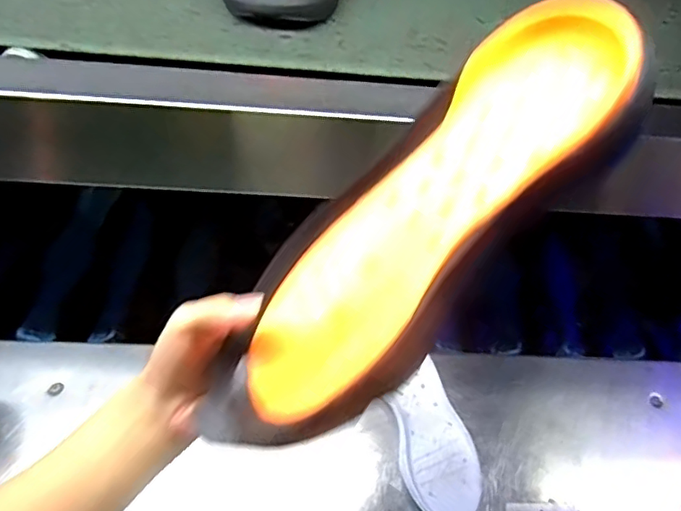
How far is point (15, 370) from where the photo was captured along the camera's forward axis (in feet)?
2.457

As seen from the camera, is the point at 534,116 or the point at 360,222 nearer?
the point at 534,116

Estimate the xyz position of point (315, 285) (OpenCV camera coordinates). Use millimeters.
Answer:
(-13, 18, 339)

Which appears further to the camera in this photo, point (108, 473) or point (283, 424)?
point (108, 473)

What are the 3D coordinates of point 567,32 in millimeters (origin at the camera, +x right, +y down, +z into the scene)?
(120, -119, 283)

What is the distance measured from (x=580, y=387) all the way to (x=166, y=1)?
25.36 inches

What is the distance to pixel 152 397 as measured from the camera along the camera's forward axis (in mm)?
350

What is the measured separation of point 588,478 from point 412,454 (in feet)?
0.736

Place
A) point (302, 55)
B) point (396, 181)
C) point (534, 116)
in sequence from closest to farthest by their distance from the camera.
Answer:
1. point (534, 116)
2. point (396, 181)
3. point (302, 55)

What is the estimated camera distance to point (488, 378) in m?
0.733

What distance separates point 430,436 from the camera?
67.1 centimetres

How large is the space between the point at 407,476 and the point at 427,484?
0.96 inches

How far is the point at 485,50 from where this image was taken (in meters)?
0.310

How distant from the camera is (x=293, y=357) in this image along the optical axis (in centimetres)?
32.5

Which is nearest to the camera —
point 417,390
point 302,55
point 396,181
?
point 396,181

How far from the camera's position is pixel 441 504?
0.627 m

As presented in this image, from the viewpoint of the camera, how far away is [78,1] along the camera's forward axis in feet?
1.651

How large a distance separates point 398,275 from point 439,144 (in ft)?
0.267

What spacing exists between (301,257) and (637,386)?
0.581 m

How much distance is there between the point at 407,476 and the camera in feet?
2.134

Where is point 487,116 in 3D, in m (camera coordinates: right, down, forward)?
(0.085, -0.080, 0.313)

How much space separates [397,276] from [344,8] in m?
0.297

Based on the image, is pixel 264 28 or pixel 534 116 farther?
pixel 264 28
